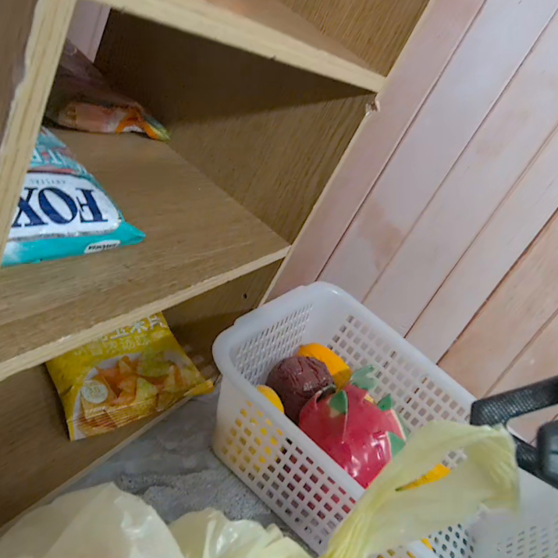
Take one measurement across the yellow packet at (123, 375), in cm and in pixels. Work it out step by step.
Actual size ≈ 10.9 cm
Opposite edges: (62, 401), (183, 352)
Size in pixels = √((183 - 62)² + (401 - 352)²) = 131 px
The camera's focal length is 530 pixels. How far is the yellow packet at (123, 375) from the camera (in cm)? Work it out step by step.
Distance from the camera = focal length × actual size / size in pixels = 530 × 10.9 / 131 = 44.1 cm
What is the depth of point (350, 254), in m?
0.69
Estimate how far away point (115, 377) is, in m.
0.43
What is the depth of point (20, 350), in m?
0.23
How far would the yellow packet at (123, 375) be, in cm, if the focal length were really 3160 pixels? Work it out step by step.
Distance from the camera = focal length × actual size / size in pixels = 3160 × 10.9 / 131 = 262.9 cm
